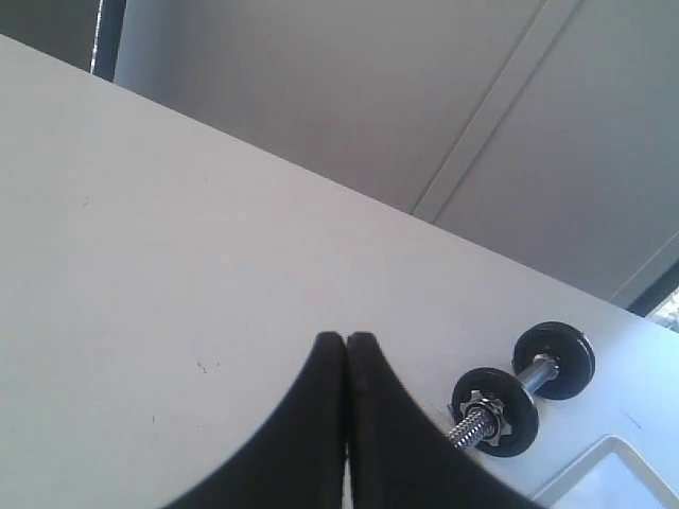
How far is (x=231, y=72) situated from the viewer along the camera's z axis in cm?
120.8

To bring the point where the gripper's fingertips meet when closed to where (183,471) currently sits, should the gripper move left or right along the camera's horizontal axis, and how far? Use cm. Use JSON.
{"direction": "left", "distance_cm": 12.4}

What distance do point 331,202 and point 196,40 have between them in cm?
58.0

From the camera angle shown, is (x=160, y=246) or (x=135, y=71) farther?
(x=135, y=71)

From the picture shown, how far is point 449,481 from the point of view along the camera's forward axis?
64mm

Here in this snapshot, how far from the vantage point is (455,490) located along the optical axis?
62 millimetres

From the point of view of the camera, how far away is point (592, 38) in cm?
105.8

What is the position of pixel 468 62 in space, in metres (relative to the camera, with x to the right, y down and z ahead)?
(0.278, -0.360, 1.119)

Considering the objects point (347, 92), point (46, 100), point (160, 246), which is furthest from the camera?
point (347, 92)

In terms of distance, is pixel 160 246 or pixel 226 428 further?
pixel 160 246

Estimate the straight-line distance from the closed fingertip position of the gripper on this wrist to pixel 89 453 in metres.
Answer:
0.367

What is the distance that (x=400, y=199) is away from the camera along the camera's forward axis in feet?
4.313

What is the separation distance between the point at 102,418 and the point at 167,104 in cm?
98.9

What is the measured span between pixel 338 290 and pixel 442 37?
676 mm

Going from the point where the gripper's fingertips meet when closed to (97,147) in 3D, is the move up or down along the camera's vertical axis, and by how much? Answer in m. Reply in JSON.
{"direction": "up", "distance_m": 0.146}

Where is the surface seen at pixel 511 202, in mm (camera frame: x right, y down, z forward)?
(420, -70, 1264)

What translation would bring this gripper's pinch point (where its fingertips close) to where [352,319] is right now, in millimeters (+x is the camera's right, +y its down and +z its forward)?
(17, 78, 527)

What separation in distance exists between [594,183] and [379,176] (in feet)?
1.618

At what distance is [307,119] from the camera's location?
4.064 feet

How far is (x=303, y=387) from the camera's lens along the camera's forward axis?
9.1 cm

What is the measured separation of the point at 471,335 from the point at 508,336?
0.233ft

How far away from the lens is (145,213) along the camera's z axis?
651 millimetres

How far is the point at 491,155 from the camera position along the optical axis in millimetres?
1214

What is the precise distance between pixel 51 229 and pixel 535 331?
58.1cm

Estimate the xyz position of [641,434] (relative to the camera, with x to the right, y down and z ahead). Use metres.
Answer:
(0.402, 0.269, 0.698)

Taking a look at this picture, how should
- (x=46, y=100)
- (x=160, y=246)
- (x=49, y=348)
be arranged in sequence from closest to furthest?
(x=49, y=348), (x=160, y=246), (x=46, y=100)

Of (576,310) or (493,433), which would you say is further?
(576,310)
